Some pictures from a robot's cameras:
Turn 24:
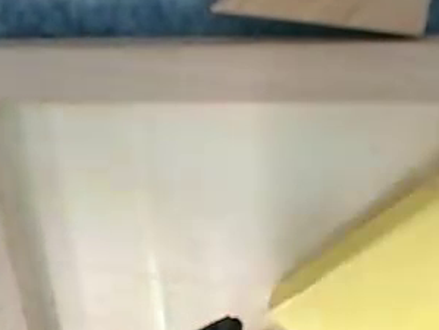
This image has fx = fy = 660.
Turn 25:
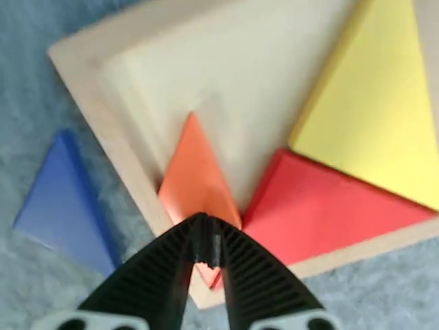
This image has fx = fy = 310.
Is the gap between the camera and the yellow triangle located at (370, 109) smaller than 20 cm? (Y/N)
Y.
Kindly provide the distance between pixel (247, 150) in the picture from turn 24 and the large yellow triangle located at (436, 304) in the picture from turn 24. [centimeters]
4.6
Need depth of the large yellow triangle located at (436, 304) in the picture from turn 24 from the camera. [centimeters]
12.1
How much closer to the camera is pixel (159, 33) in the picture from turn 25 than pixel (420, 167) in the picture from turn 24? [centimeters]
2.2
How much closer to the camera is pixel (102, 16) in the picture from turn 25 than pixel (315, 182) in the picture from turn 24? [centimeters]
2.2
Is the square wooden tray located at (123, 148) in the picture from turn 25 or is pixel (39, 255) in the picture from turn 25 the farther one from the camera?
pixel (39, 255) in the picture from turn 25
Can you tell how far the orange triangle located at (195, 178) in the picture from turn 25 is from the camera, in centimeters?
11.4
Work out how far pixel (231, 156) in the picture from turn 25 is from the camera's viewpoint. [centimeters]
11.8
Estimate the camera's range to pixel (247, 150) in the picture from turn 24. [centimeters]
12.4
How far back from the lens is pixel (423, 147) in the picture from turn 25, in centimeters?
11.0
